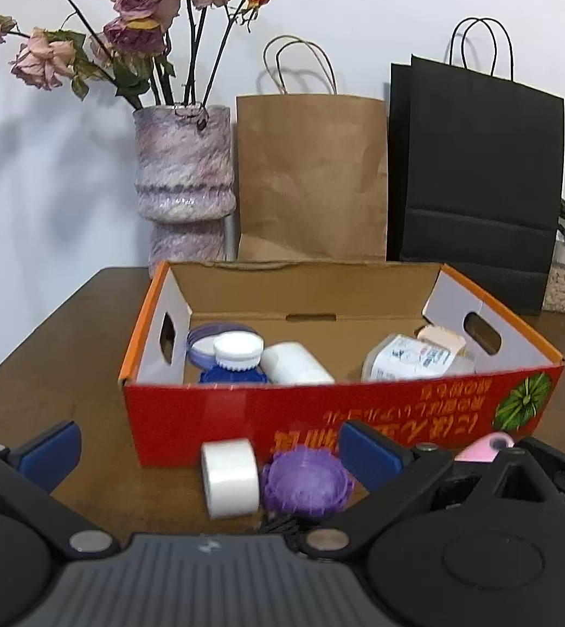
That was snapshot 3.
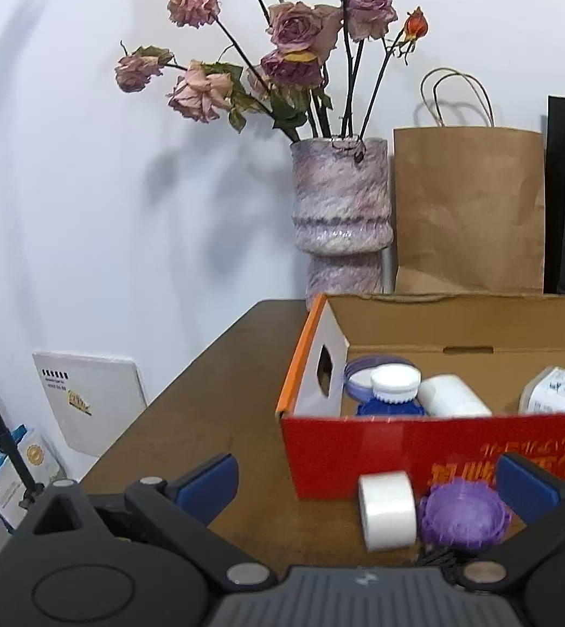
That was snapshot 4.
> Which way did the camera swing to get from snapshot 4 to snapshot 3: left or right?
Right.
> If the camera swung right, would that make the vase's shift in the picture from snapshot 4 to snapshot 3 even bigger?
Yes.
